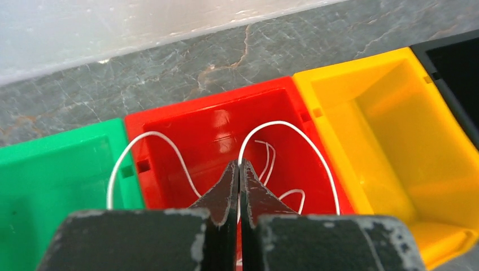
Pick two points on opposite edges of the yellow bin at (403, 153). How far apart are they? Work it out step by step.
Real size ≈ 18.0 cm
Edges: (355, 60), (455, 256)
Apparent size = √((455 - 355)² + (256 - 60)²) = 220 px
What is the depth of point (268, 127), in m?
0.221
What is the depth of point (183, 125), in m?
0.167
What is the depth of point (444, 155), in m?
0.204
